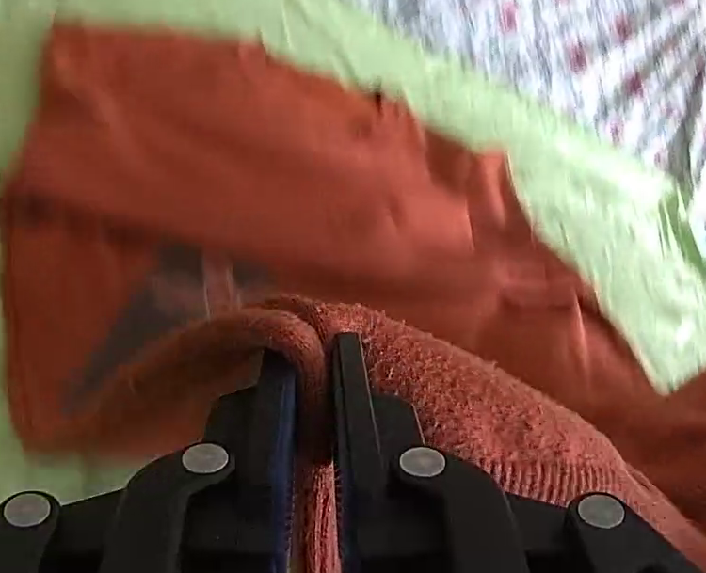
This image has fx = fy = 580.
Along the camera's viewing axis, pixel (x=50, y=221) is 254 mm out.
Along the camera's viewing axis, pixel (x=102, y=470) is 207 mm out.
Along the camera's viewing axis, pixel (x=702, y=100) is 917 mm out.
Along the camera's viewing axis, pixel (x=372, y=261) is 368 mm out.
